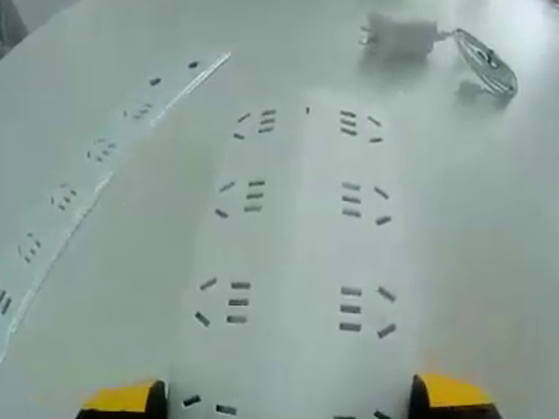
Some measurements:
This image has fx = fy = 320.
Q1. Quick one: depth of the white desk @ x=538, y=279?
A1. Approximately 12.8 centimetres

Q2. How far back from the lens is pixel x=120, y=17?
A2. Approximately 32.9 centimetres

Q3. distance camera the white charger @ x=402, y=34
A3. Approximately 21.5 centimetres

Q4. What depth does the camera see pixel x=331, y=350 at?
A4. Approximately 9.5 centimetres

